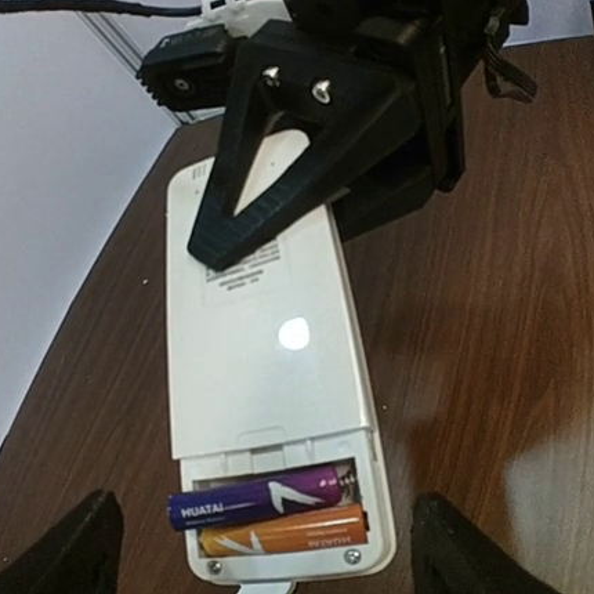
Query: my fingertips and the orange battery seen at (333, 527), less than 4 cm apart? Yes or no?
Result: yes
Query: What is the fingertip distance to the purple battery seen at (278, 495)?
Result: 1.2 cm
